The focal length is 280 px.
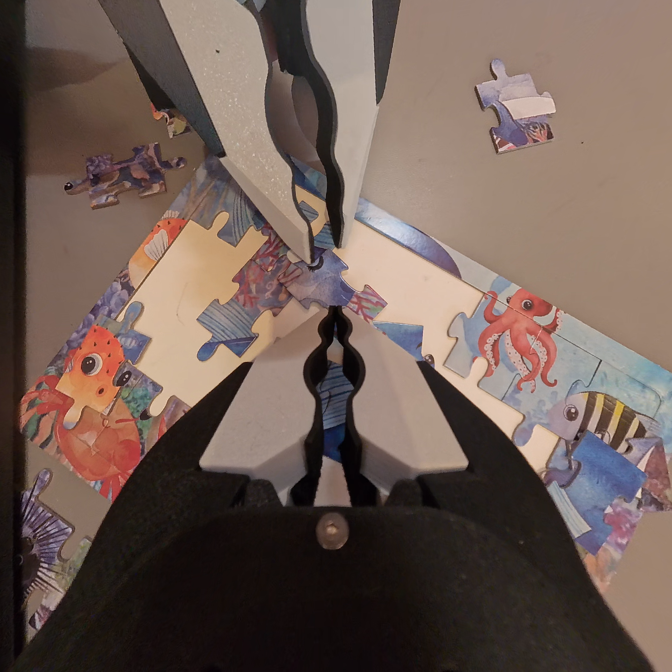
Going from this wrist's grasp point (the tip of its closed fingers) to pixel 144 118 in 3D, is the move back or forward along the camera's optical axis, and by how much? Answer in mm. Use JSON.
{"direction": "forward", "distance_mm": 29}

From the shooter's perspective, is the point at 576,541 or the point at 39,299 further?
the point at 39,299

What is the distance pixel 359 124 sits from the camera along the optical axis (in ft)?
0.377

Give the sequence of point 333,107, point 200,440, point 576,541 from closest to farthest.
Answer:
point 200,440 → point 333,107 → point 576,541

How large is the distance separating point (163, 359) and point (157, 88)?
0.559 ft

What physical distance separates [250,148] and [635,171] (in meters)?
0.216

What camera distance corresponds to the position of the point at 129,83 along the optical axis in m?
0.185

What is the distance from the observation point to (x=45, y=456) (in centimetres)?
15.3

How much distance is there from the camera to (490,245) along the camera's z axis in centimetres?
16.1

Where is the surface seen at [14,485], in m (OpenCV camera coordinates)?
(-0.173, 0.081, 0.152)

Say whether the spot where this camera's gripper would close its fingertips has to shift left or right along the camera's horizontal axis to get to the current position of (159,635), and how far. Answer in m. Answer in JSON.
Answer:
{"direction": "left", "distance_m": 0.025}

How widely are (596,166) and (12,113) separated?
360mm

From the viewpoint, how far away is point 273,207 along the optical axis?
0.394ft

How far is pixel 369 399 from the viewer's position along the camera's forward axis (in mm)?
81

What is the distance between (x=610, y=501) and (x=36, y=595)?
29.3 centimetres

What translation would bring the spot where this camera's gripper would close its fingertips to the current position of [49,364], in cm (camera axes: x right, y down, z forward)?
(-16.4, 3.1, 0.8)

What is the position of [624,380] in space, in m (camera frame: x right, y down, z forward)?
(0.152, 0.023, 0.148)

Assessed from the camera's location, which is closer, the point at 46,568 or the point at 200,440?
the point at 200,440

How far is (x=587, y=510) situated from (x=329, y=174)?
206 mm

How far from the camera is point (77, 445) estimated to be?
15.4 centimetres

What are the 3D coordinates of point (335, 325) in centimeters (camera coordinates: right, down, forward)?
(0.0, -0.5, 13.8)

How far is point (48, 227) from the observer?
173mm

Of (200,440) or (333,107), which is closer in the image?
(200,440)

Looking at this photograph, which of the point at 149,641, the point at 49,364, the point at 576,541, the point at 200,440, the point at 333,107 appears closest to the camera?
the point at 149,641

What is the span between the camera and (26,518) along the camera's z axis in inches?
5.85

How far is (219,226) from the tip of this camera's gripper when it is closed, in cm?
8.8

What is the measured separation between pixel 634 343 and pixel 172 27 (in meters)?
0.236
